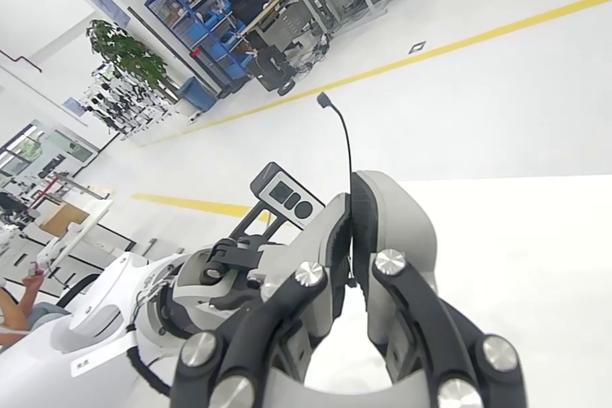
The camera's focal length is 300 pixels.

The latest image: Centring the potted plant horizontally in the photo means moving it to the right.
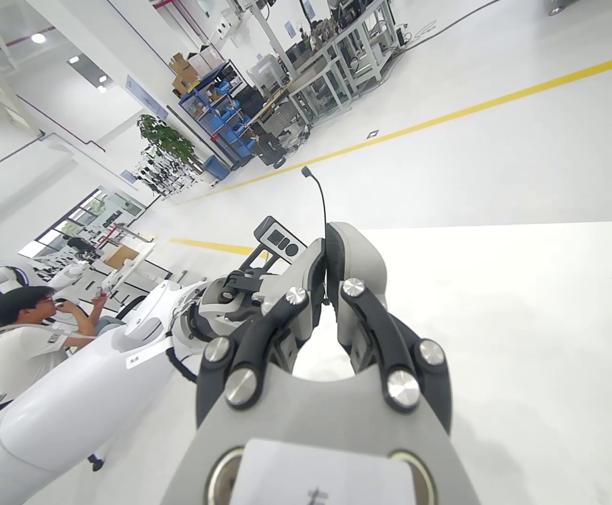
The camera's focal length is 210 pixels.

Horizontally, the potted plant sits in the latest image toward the left.
